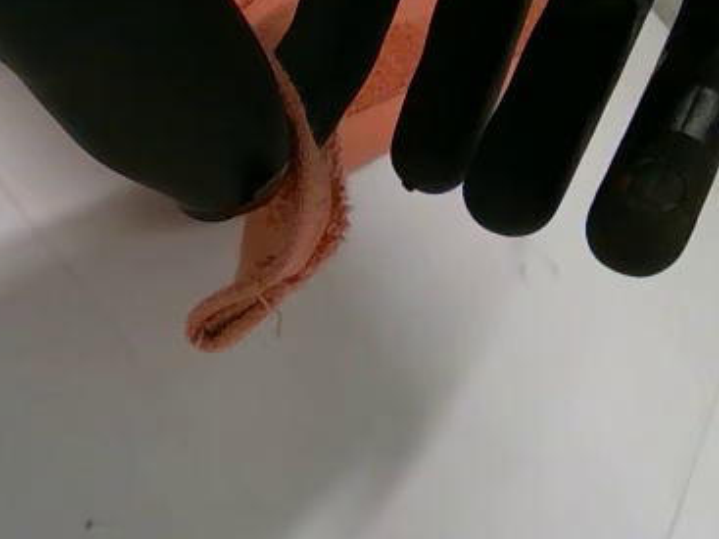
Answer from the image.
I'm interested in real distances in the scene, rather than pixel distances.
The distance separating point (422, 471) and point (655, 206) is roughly twelve centimetres.
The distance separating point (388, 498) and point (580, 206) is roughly eighteen centimetres.
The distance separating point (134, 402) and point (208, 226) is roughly five centimetres.
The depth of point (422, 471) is twenty centimetres.
